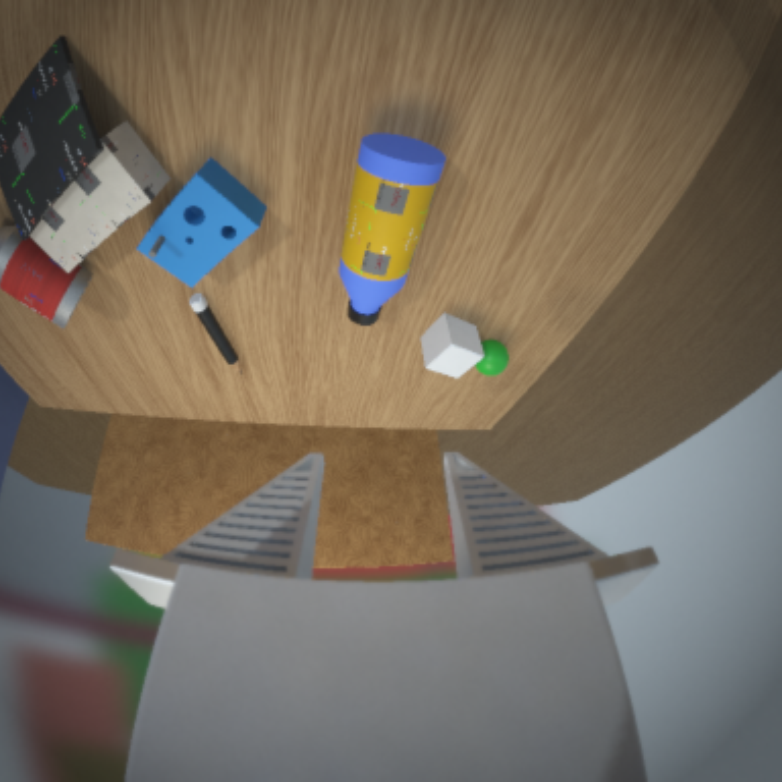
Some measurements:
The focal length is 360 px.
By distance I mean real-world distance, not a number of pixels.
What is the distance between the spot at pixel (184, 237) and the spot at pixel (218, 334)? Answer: approximately 13.9 cm
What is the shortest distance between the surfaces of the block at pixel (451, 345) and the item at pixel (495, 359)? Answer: approximately 1.3 cm
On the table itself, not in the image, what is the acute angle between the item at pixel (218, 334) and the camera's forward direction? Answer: approximately 1°
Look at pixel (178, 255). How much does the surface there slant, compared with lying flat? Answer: approximately 0°
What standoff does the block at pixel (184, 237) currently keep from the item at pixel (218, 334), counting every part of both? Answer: approximately 3.3 cm
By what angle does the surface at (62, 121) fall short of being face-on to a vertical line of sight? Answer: approximately 22°
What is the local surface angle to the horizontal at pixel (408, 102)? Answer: approximately 0°
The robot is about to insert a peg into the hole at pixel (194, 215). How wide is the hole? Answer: approximately 1.7 cm
